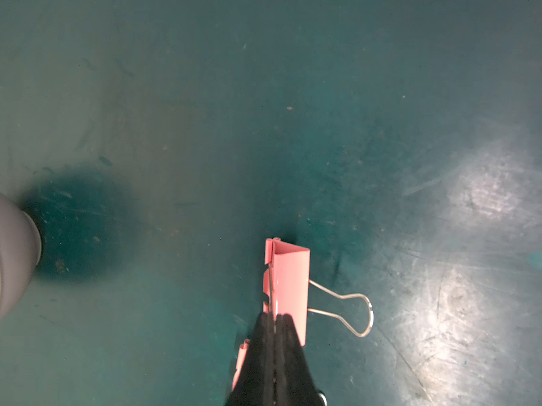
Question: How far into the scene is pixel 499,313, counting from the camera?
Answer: 119 millimeters

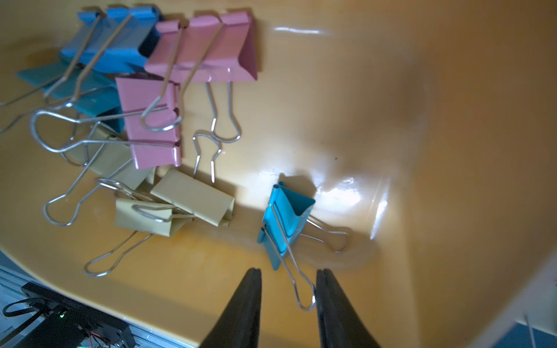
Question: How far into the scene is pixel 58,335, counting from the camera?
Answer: 281 millimeters

